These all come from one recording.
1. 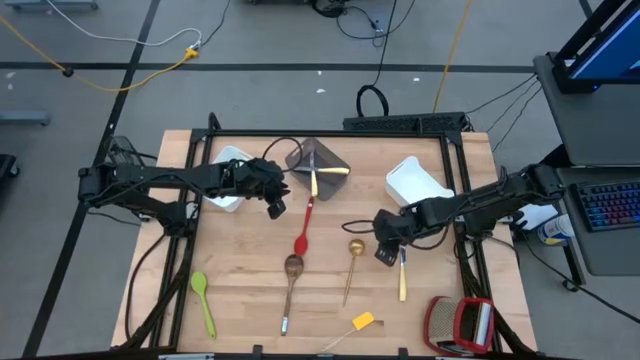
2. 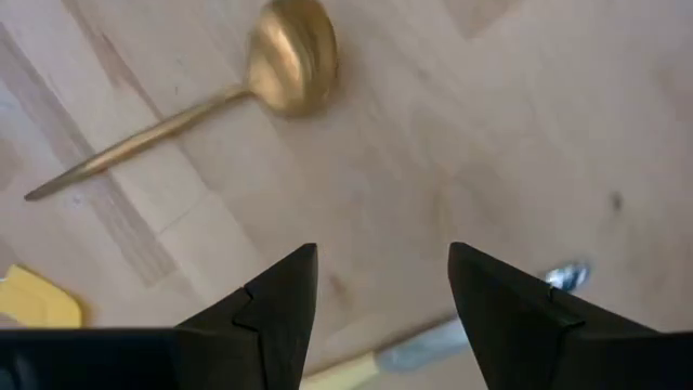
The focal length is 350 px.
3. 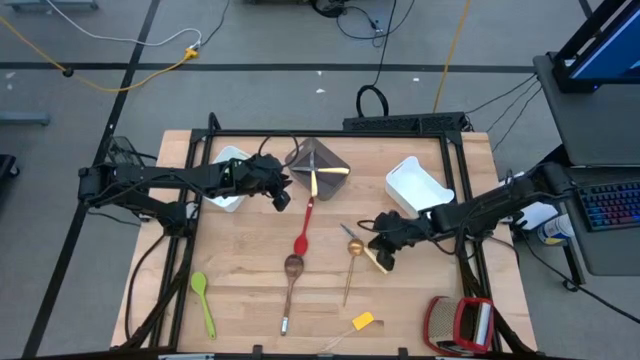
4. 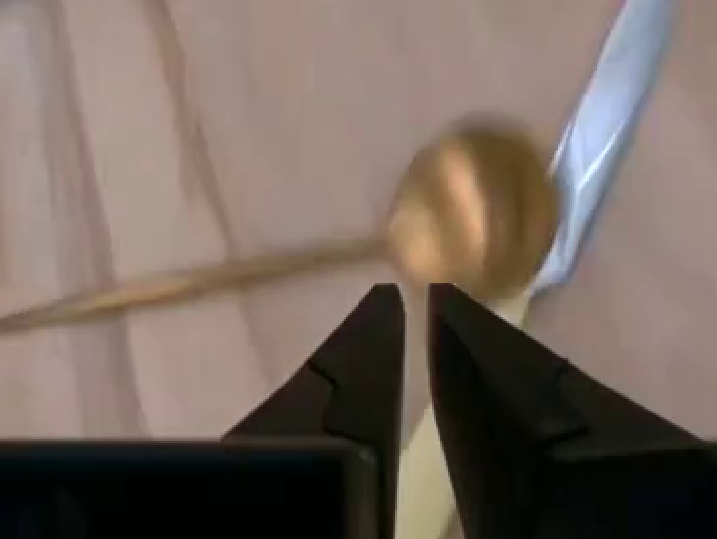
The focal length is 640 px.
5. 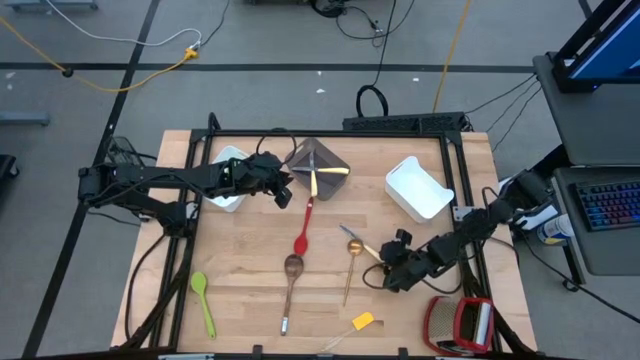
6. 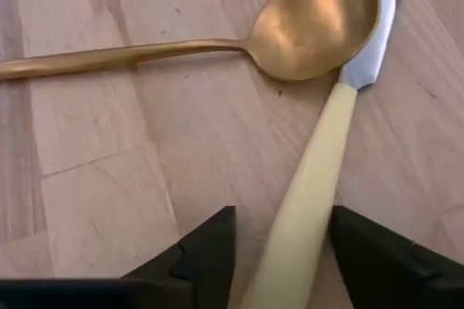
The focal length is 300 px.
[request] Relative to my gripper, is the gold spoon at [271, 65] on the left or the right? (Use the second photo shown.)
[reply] left
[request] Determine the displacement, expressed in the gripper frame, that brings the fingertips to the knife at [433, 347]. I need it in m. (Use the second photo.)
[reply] right by 0.032, down by 0.078, forward by 0.044
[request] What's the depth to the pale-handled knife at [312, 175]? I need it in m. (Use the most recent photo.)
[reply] 0.094
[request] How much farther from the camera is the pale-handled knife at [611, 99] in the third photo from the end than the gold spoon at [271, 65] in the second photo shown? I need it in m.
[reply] 0.027
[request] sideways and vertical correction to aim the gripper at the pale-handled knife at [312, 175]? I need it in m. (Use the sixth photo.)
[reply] right by 0.008, up by 0.020
